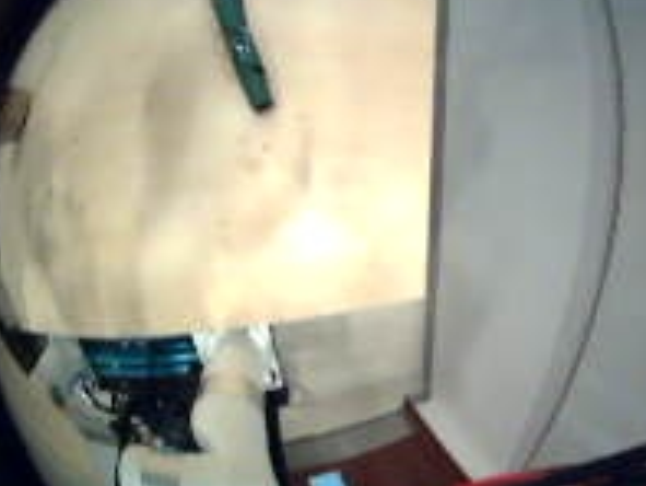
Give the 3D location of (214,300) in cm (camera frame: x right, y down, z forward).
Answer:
(-17.4, 8.7, 39.2)

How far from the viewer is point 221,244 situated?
369 millimetres

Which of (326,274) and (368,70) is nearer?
(368,70)

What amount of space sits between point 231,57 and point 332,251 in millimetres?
311

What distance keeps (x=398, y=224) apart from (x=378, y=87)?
0.726 ft

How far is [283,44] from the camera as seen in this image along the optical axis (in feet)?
0.963

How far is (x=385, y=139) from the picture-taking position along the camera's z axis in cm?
35.1

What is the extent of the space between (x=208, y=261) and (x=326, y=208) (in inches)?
7.54

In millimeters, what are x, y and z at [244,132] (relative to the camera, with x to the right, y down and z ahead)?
(-113, -143, 327)

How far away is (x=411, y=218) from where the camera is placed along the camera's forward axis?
398 millimetres

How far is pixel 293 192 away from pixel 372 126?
0.149 meters

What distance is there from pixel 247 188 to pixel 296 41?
0.699ft

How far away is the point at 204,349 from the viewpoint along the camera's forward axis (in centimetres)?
42.8

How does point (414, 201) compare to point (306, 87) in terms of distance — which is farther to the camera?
point (414, 201)

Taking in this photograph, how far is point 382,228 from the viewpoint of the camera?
394 millimetres

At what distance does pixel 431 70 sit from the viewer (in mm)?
321

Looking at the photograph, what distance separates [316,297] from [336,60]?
0.360 metres

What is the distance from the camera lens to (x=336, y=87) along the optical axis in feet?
1.049

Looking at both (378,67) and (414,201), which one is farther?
(414,201)

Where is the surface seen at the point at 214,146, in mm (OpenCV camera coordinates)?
(-153, -125, 328)

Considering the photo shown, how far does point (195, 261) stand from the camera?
370 millimetres
